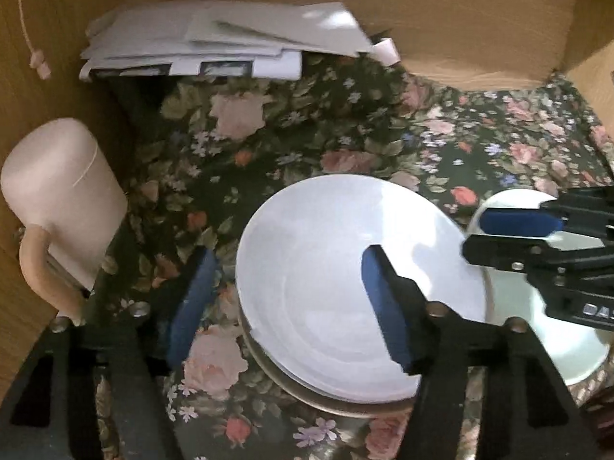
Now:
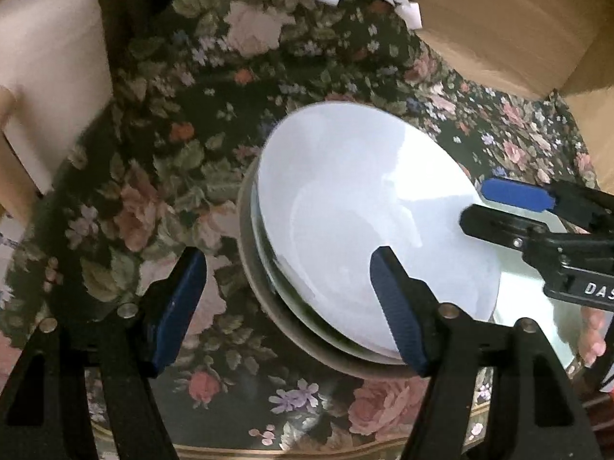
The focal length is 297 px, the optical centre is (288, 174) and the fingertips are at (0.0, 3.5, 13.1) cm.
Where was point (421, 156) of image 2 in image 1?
[400, 206]
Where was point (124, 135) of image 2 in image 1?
[146, 236]
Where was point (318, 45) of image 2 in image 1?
[300, 113]
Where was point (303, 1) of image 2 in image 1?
[273, 80]
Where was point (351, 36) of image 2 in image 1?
[330, 95]
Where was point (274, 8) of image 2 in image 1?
[249, 92]
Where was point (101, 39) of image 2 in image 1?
[105, 167]
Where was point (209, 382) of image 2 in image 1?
[242, 426]
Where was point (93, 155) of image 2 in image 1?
[122, 259]
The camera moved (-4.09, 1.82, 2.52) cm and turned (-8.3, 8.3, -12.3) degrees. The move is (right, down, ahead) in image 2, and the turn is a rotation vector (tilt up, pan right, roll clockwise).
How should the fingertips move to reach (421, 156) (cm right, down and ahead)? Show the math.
Same point in image 1: (400, 206)
Lens distortion: small
With the camera's turn undone = (400, 206) rotated by (8.3, -8.3, 12.3) degrees = (348, 180)
Shift in x = 348 − 421 = -73 px
Pixels from centre = 348 − 288 = 60 px
Depth = (focal length × move right − pixels from centre × move ahead) / shift = (297 × (-4.09) − 60 × 2.52) / (-73) = (-1214.73 − 151.2) / (-73) = -1365.93 / (-73) = 18.7 cm
Right of the camera ≈ 9.0 cm
Down from the camera ≈ -1.2 cm
From the fingertips = (right, down, depth) − fingertips = (9.0, -1.2, 18.7) − (0.0, 3.5, 13.1) = (9.0, -4.7, 5.6) cm
Between the fingers? no
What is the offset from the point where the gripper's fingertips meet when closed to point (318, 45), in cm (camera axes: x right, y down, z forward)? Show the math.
Same point in image 1: (300, 113)
Lens distortion: small
With the camera's turn undone = (300, 113) rotated by (8.3, -8.3, 12.3) degrees = (275, 66)
Shift in x = 275 − 318 = -43 px
Pixels from centre = 275 − 288 = -13 px
Depth = (focal length × move right − pixels from centre × move ahead) / shift = (297 × (-4.09) − (-13) × 2.52) / (-43) = (-1214.73 − (-32.76)) / (-43) = -1181.97 / (-43) = 27.5 cm
Right of the camera ≈ 2.9 cm
Down from the camera ≈ -12.9 cm
From the fingertips = (right, down, depth) − fingertips = (2.9, -12.9, 27.5) − (0.0, 3.5, 13.1) = (2.9, -16.4, 14.4) cm
Between the fingers? no
